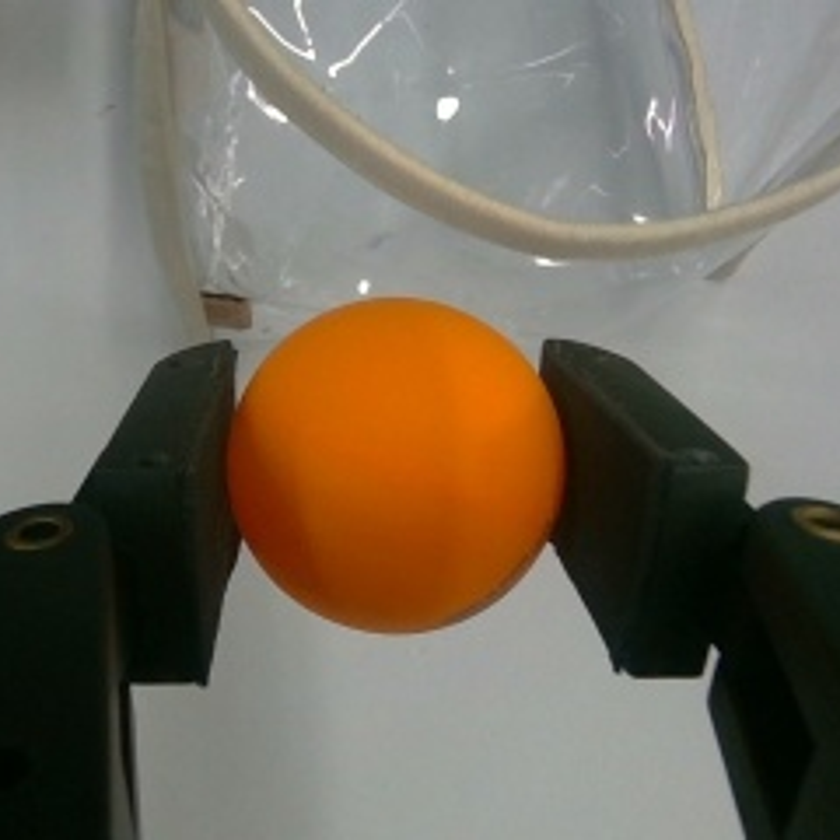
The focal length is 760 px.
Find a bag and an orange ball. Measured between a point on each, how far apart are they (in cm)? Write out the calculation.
Bag: pixel (474, 152), depth ~ 34.2 cm
Orange ball: pixel (393, 442), depth ~ 8.8 cm
Offset in the image plane ~ 13.5 cm
Depth offset = 34.2 - 8.8 = 25.4 cm
Straight-line distance = sqrt(offset in the image plane**2 + depth offset**2) = sqrt(13.5**2 + 25.4**2) = 28.8 cm
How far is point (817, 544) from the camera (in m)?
0.069
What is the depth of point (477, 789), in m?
0.302
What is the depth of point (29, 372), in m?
0.333
